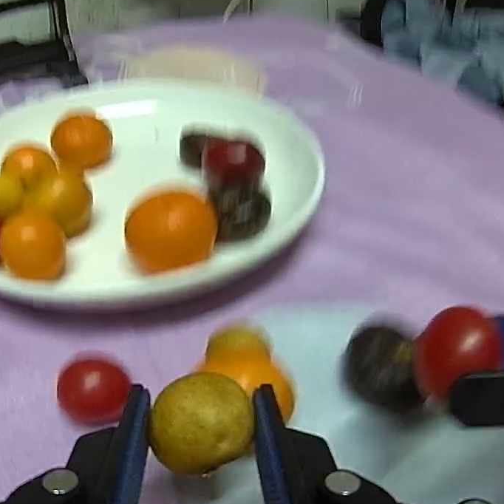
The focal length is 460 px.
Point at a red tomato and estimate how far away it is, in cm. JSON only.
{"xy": [459, 343], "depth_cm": 10.8}
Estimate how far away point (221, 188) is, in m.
0.25
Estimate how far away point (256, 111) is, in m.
0.33
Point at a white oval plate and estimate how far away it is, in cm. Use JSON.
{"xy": [147, 117], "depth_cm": 36.2}
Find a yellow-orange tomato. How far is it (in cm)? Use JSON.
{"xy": [81, 140], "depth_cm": 29.3}
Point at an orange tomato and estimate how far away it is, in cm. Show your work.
Position in the image: (171, 226)
Endpoints: (126, 239), (216, 219)
Size in pixels = sqrt((216 - 126)^2 + (239 - 219)^2) = 92 px
Real size ≈ 4.4 cm
Depth = focal length * real size / size in pixels = 460 * 4.4 / 92 = 22.0 cm
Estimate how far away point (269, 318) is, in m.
0.22
